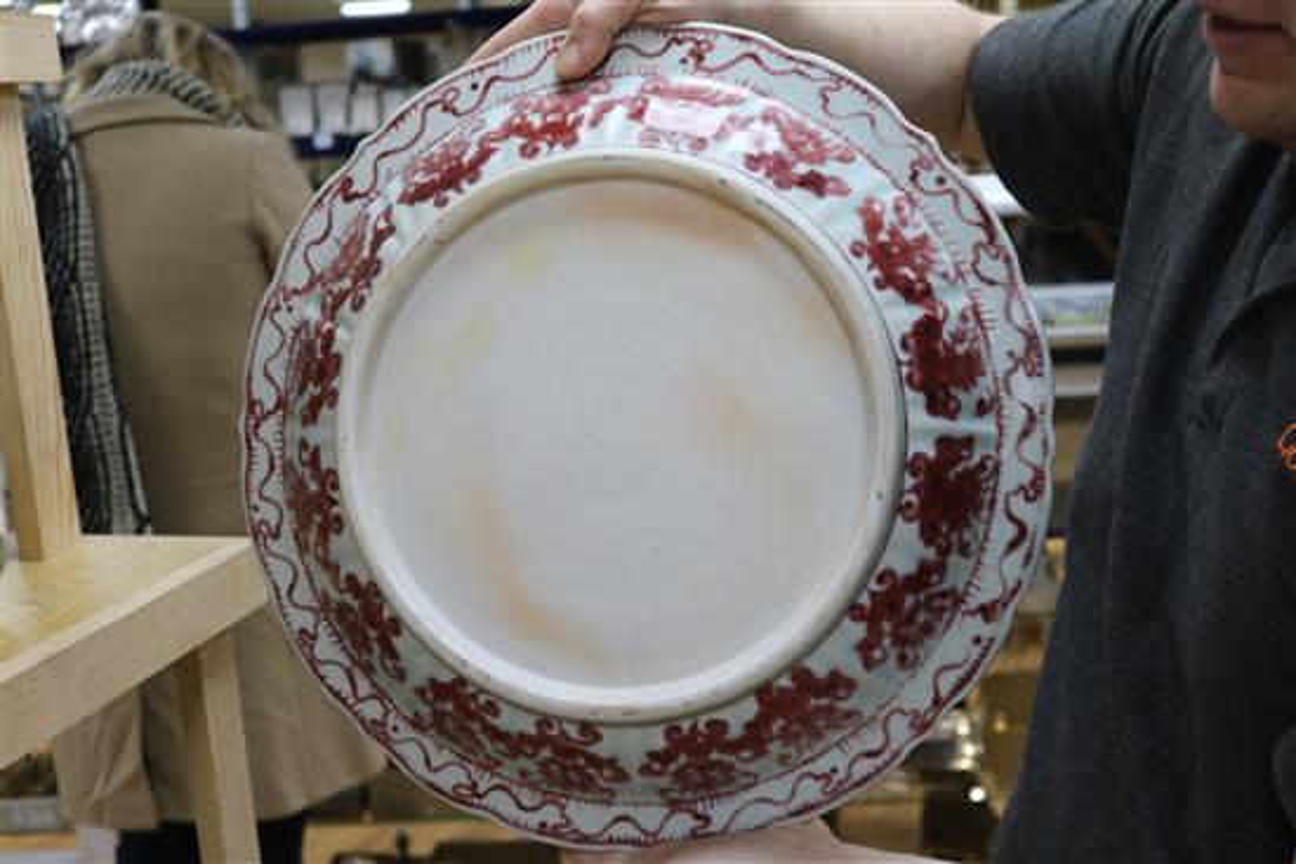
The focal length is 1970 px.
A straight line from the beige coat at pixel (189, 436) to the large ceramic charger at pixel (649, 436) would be 4.3 ft long.
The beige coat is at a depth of 7.7 ft.
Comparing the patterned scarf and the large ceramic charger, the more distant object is the patterned scarf.
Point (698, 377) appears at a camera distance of 3.8 ft.
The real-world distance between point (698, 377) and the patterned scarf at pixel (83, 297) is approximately 4.1 ft.
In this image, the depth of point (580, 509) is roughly 3.9 ft.
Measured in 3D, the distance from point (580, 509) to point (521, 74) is 1.0 ft.
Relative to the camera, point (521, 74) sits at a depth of 4.1 ft.
